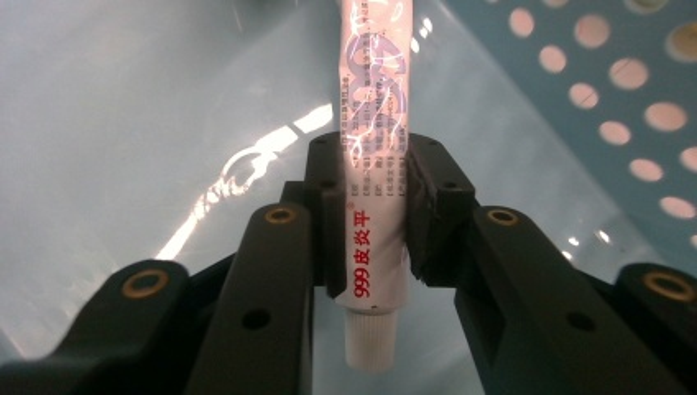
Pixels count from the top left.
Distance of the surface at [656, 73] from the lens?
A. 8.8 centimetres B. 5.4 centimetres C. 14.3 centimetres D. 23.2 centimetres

A

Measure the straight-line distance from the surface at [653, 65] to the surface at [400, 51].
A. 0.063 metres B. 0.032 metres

A

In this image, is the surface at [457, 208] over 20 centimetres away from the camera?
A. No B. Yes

A

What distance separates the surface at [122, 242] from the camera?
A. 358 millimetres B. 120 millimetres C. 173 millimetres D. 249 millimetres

B

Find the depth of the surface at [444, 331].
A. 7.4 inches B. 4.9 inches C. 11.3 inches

B

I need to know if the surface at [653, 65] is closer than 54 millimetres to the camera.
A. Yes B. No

B

